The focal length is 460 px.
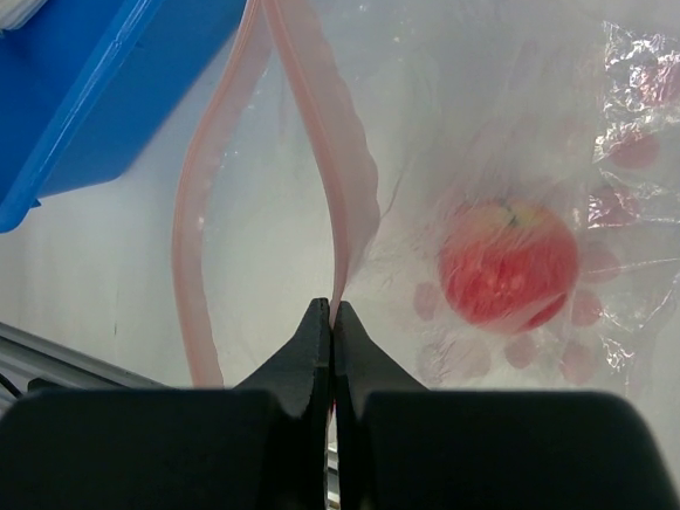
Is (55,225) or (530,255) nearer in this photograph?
(530,255)

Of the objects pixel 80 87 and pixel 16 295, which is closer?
pixel 80 87

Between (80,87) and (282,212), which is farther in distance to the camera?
(282,212)

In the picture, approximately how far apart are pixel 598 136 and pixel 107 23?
1.360ft

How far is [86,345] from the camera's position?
0.50 m

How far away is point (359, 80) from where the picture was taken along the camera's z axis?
0.34m

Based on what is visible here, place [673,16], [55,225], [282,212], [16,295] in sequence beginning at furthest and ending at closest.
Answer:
[16,295], [55,225], [282,212], [673,16]

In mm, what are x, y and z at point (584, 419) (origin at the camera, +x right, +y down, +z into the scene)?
(18, 12, 33)

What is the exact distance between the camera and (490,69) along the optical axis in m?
0.31

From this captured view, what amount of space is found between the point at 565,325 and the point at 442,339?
3.28 inches

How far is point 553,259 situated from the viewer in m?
0.30

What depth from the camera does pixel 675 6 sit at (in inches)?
10.58

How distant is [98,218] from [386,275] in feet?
0.99

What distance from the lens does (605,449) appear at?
32 millimetres

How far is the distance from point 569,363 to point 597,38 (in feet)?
0.70

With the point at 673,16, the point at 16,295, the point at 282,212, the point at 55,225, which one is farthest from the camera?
the point at 16,295

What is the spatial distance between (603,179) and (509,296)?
96mm

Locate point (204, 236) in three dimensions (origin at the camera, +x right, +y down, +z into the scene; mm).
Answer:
(-124, -17, 417)

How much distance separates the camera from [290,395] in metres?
0.07

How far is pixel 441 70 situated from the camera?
12.61 inches

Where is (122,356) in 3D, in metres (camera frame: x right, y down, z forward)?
(-0.230, 0.107, 0.480)

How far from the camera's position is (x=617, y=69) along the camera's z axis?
0.28 meters

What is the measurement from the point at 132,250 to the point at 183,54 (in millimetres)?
201
